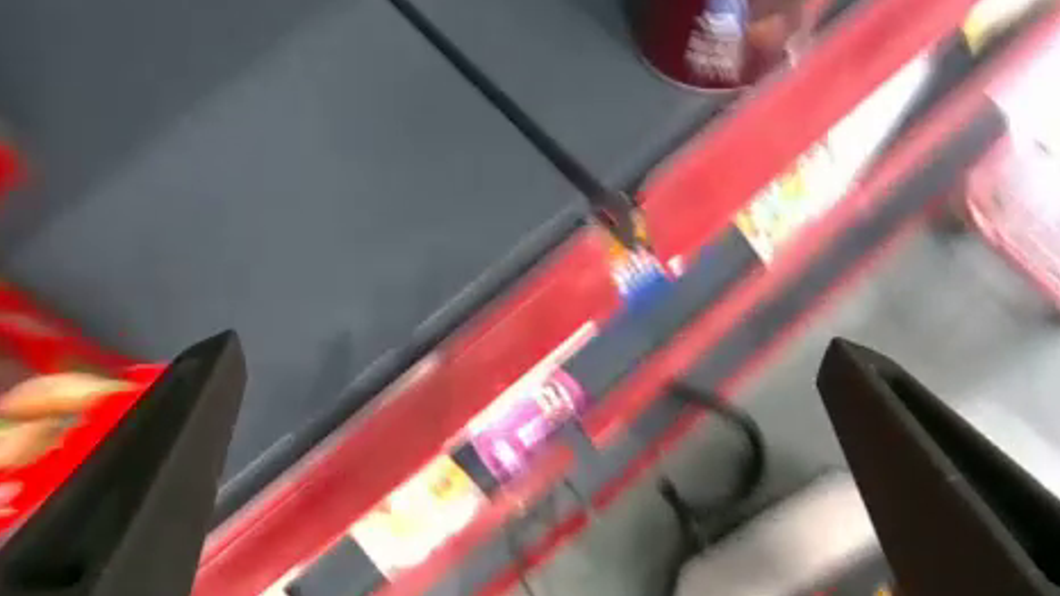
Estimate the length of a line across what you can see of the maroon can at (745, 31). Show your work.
Real size ~ 6.0 cm
Opposite edges: (638, 31), (808, 31)
Size in pixels = 808 - 638 = 170 px
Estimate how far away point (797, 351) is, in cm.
115.7
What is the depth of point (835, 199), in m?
0.705
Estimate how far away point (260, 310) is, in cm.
27.5
